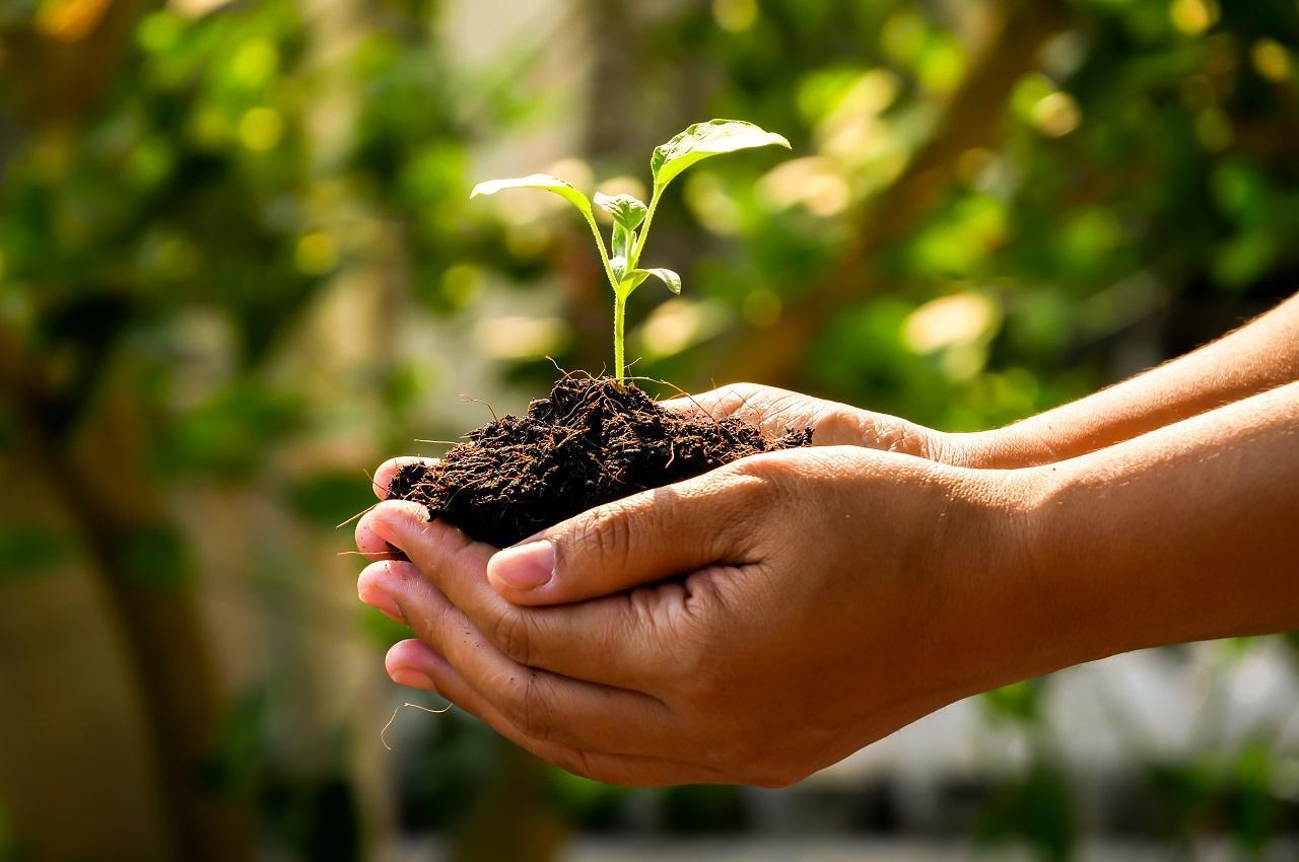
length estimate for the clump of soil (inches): 4
